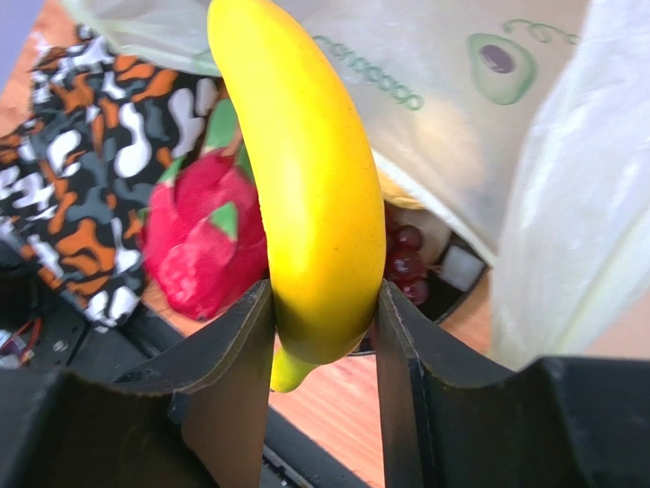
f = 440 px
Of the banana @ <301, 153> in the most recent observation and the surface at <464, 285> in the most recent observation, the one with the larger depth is the surface at <464, 285> in the most recent observation.
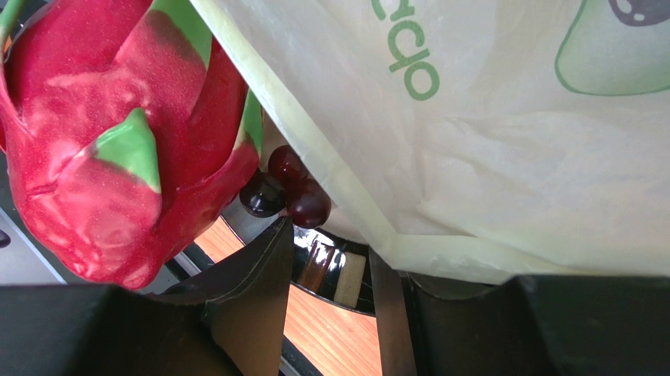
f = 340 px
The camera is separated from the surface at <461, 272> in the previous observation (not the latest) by 28.3 cm.
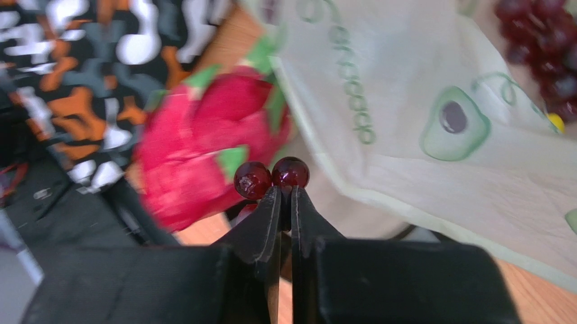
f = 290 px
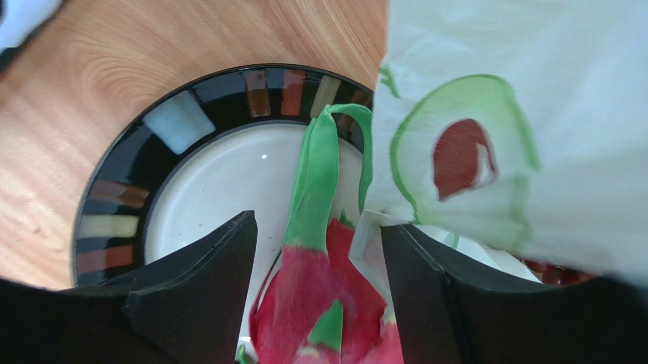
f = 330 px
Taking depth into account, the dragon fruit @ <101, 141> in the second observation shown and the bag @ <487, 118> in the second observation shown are 13.4 cm apart.
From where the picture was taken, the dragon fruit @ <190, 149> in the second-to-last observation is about 17.1 cm away.
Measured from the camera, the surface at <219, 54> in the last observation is 19.0 cm away.
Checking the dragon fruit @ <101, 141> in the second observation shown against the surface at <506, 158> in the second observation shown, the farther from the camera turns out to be the surface at <506, 158> in the second observation shown.
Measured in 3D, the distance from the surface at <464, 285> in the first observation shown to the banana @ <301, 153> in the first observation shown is 19.1 cm.
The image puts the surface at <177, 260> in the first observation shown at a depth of 26.7 cm.
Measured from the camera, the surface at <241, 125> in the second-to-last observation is 17.9 cm away.
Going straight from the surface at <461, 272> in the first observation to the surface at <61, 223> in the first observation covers 40.1 cm.
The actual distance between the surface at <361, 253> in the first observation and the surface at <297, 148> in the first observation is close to 3.5 cm.
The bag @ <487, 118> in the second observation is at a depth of 13.3 cm.
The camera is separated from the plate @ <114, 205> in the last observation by 16.9 cm.
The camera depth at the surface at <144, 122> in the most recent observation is 16.3 cm.
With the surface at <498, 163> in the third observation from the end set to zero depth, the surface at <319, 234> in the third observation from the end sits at 4.6 cm.
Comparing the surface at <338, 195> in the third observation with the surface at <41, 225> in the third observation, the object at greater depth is the surface at <41, 225> in the third observation.
